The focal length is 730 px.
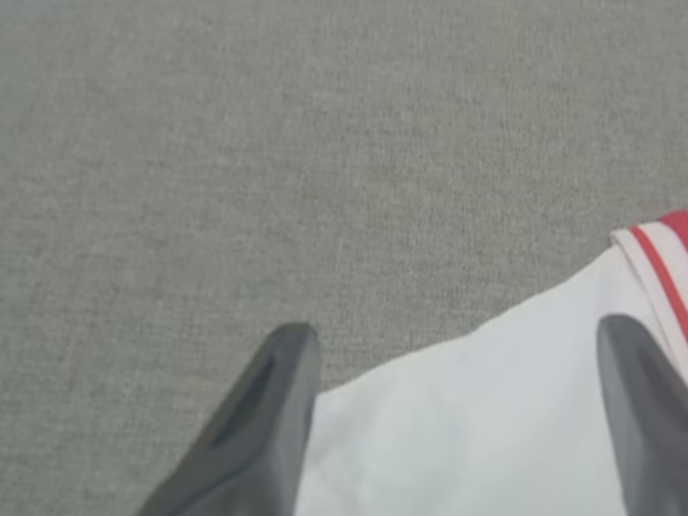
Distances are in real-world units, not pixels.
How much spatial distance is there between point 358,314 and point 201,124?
9.1 centimetres

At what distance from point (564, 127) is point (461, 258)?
7.0cm

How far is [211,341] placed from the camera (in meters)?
0.194

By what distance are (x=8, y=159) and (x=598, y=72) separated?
0.198 m

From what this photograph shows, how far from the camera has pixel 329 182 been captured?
227 millimetres

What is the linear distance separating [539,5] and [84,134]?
7.05 inches

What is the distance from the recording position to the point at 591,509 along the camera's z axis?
159 mm

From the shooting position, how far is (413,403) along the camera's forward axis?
6.93 inches

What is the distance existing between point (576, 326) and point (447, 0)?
0.168 meters

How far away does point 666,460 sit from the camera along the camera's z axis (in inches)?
2.88

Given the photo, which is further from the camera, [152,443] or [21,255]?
[21,255]

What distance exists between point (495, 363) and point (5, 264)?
134 millimetres

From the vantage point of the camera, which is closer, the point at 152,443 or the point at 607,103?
the point at 152,443

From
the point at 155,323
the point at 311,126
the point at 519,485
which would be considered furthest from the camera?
the point at 311,126

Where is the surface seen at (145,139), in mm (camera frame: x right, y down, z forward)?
(-61, -37, 244)

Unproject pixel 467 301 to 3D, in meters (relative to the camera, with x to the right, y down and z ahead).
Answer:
(0.033, 0.012, 0.196)

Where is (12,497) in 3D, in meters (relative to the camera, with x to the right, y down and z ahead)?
(-0.073, 0.053, 0.174)

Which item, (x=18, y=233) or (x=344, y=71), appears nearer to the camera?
(x=18, y=233)

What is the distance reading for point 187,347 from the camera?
0.636 feet

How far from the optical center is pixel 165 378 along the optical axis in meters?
0.189

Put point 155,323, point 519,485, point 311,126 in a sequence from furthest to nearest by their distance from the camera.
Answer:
point 311,126 → point 155,323 → point 519,485

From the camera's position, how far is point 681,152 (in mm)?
230

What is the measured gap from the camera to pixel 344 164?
9.12 inches
